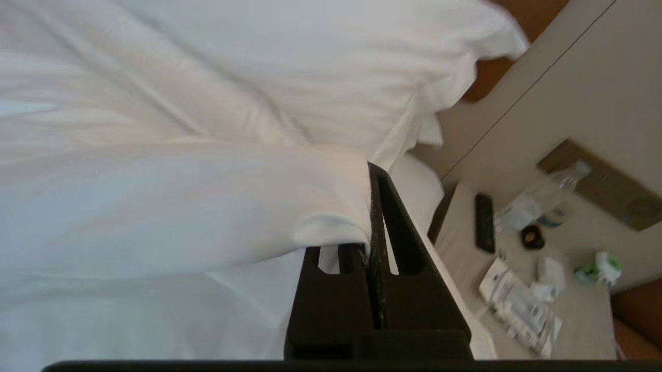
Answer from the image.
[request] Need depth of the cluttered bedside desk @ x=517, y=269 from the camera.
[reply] 0.762 m from the camera.
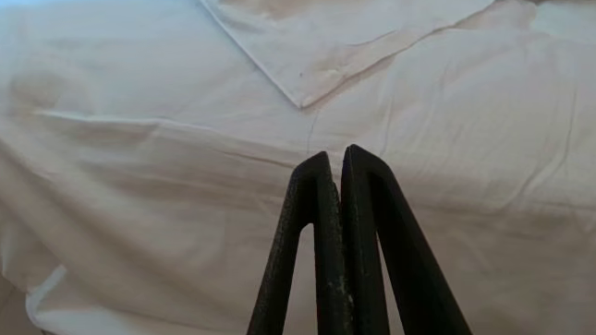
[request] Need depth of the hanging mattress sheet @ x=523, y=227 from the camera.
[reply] 0.444 m from the camera.
